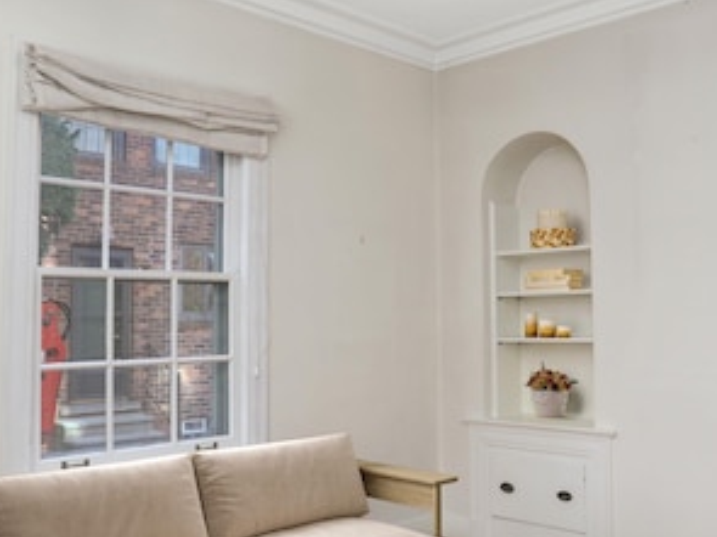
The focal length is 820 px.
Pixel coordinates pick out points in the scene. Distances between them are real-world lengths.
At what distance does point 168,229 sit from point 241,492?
1234 millimetres

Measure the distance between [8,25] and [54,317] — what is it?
3.71ft

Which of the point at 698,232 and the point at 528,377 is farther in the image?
the point at 528,377

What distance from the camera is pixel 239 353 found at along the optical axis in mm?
3915

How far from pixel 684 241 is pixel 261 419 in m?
2.20

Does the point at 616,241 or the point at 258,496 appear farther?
the point at 616,241

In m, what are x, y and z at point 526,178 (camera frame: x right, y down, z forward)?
(0.99, -0.52, 4.93)

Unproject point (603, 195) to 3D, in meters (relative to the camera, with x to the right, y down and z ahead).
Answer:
(1.25, -0.36, 4.24)

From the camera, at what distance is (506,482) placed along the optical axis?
4466 millimetres

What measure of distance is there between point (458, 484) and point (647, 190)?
76.1 inches

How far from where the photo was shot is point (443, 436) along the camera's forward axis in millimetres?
4789

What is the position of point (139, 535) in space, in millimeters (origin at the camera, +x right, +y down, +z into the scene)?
(-814, 996, 2942)

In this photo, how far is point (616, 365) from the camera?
4.13 meters

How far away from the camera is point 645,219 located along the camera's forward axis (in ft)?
13.4

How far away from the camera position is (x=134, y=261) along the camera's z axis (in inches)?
141

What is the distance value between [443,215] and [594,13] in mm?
1348

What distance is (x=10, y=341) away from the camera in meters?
3.12

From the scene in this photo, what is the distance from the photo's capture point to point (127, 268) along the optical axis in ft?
11.7

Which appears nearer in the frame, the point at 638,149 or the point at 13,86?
the point at 13,86

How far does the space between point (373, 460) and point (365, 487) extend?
24.0 inches

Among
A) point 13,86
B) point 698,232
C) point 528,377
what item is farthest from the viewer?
point 528,377

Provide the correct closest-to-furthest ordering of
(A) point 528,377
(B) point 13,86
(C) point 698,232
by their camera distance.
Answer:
(B) point 13,86
(C) point 698,232
(A) point 528,377

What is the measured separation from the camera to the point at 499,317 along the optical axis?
473 cm
